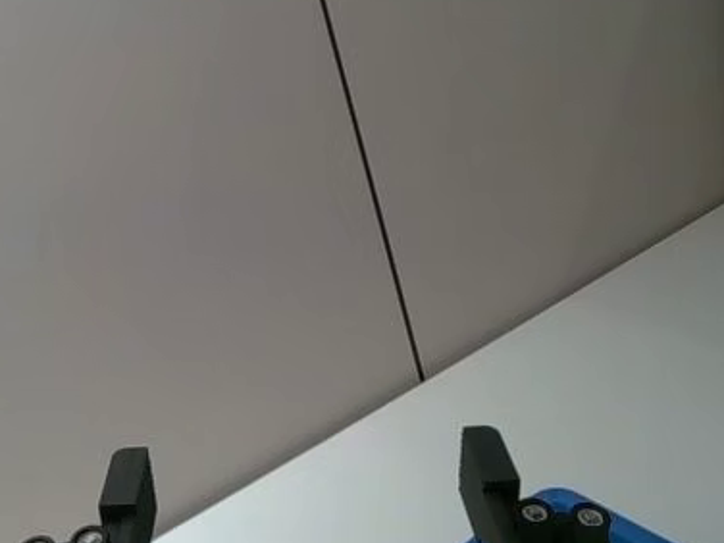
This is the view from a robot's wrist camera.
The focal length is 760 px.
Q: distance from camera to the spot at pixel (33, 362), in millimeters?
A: 463
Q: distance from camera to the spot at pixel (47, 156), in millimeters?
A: 440
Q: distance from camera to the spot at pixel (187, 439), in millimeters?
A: 532
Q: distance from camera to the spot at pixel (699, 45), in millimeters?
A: 733
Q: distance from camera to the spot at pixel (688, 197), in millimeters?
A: 768
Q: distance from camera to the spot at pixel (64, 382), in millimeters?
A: 476
